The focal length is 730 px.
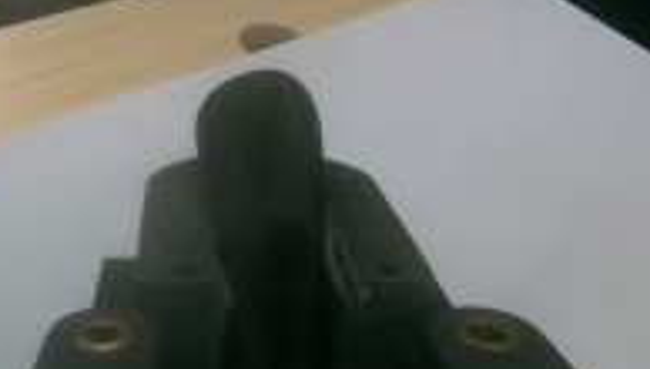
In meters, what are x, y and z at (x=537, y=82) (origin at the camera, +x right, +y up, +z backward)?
(0.133, 0.066, -0.501)

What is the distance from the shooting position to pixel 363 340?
79mm

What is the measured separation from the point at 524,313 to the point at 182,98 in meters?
0.192

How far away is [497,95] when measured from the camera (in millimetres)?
475

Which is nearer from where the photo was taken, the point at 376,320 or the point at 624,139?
the point at 376,320

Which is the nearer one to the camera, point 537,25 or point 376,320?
point 376,320

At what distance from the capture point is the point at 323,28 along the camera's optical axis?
511 mm

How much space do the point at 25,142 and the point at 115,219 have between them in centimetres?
5.9

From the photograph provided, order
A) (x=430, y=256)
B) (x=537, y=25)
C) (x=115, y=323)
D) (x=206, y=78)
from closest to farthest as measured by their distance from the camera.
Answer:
(x=115, y=323) → (x=430, y=256) → (x=206, y=78) → (x=537, y=25)

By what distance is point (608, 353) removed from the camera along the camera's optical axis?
1.141 ft

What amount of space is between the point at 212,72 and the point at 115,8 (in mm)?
103

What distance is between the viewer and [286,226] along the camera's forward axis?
0.090 meters

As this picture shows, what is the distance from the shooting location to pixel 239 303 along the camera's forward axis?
86 mm

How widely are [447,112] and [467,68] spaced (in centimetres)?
5.6

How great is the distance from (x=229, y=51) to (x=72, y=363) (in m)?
0.408

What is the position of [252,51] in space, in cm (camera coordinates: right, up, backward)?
(-4.7, 8.5, -46.4)

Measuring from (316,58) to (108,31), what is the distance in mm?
128

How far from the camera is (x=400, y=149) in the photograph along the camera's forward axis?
0.404 m

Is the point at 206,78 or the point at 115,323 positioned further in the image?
the point at 206,78

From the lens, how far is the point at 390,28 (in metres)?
0.493

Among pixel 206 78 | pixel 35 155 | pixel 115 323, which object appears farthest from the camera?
pixel 206 78

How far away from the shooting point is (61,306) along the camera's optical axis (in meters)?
0.263

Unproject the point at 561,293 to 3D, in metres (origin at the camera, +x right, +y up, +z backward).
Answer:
(0.107, -0.051, -0.365)
